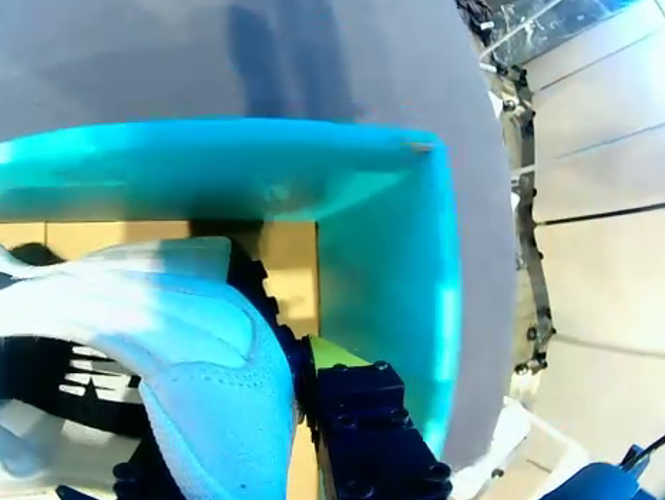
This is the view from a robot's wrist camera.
<question>Compute the depth of the spot at pixel column 110, row 14 in camera coordinates.</question>
<answer>Looks like 16.0 cm.</answer>
<question>From the viewpoint of this shot, is the shoebox @ column 185, row 164 under 5 cm away?</question>
<answer>no</answer>
<question>Quick one: depth of the spot at pixel column 396, row 17?</question>
<answer>Roughly 25.7 cm from the viewpoint.</answer>
<question>Which is at a greater distance from the camera, the spot at pixel column 123, row 217 or the spot at pixel column 94, row 146?</question>
<answer>My answer is the spot at pixel column 123, row 217.</answer>
